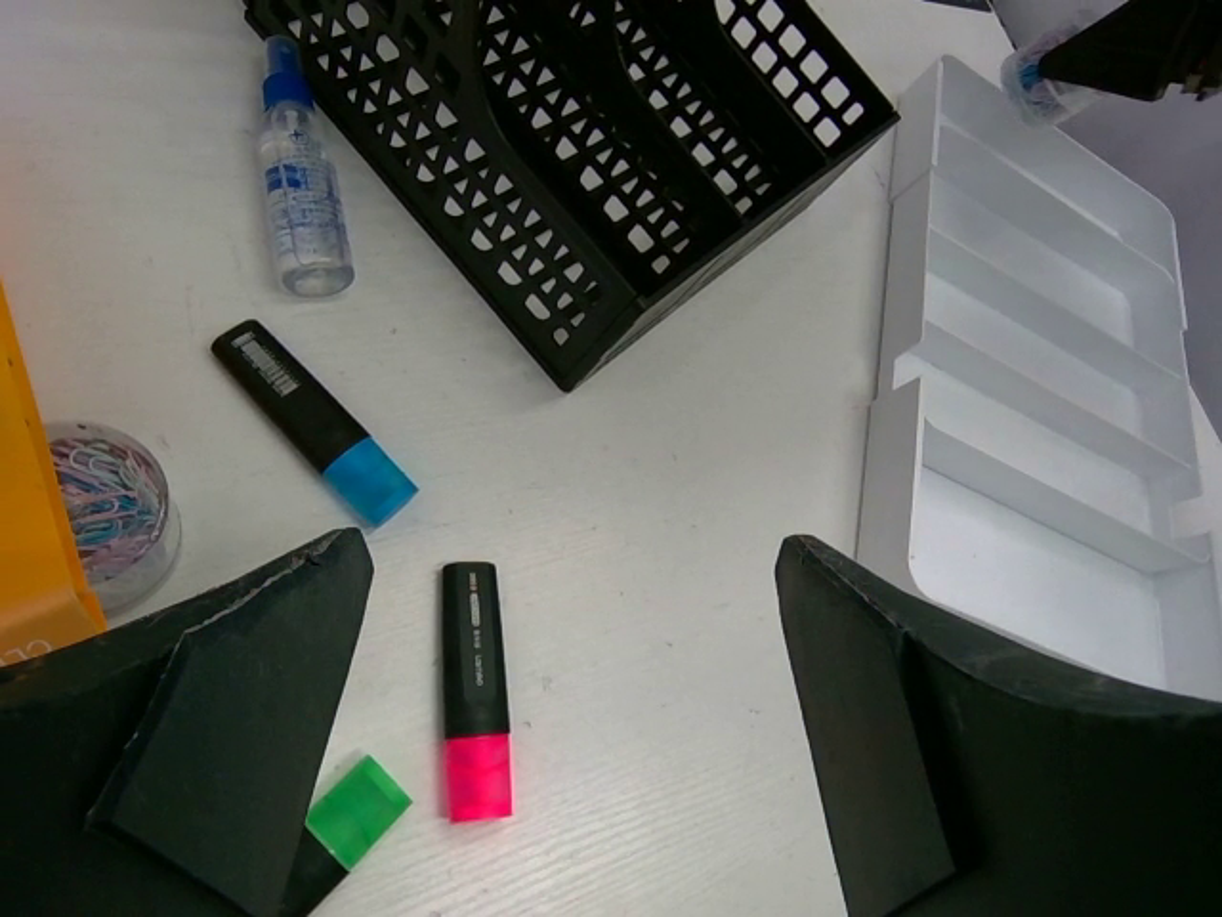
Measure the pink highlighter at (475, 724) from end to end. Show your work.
True size: about 10.3 cm
Endpoints: (469, 563), (479, 819)
Size in pixels = sqrt((479 - 469)^2 + (819 - 563)^2) = 256 px
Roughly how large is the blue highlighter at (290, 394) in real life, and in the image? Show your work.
True size: about 10.4 cm
Endpoints: (232, 330), (396, 511)
Size in pixels = sqrt((396 - 232)^2 + (511 - 330)^2) = 244 px
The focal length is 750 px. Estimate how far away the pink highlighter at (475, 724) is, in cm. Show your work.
Distance = focal length * true size / size in pixels = 750 * 10.3 / 256 = 30.2 cm
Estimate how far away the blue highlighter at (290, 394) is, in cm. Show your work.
Distance = focal length * true size / size in pixels = 750 * 10.4 / 244 = 32.0 cm
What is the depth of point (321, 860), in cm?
26.6
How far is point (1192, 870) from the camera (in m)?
0.050
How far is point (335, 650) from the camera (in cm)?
13.3
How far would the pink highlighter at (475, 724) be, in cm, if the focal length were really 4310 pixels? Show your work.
Distance = focal length * true size / size in pixels = 4310 * 10.3 / 256 = 173.4 cm
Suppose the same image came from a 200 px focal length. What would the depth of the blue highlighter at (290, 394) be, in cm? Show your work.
Distance = focal length * true size / size in pixels = 200 * 10.4 / 244 = 8.5 cm
